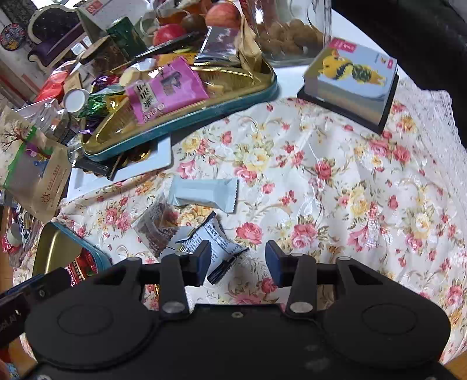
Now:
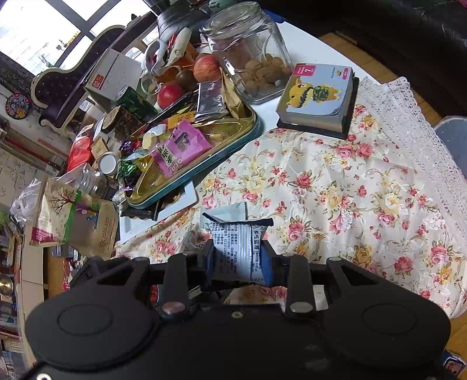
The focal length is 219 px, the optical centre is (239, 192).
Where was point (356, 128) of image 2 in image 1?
[393, 126]
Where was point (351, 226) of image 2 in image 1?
[377, 244]
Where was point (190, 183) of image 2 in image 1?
[167, 139]
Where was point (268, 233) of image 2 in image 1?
[263, 230]
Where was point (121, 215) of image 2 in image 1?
[74, 166]
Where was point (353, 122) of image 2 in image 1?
[390, 118]
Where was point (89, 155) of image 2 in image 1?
[60, 90]
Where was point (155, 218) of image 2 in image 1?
[111, 177]
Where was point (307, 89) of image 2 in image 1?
[346, 64]
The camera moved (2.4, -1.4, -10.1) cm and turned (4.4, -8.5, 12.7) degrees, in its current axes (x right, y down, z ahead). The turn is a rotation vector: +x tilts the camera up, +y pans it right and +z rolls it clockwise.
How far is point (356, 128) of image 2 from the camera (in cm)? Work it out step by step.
Same point in image 1: (393, 126)
Lens distortion: too large to triangulate
Depth by eye ≈ 30.0 cm
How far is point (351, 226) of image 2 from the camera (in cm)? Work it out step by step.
Same point in image 1: (377, 244)
Lens distortion: too large to triangulate
Depth by eye ≈ 25.6 cm
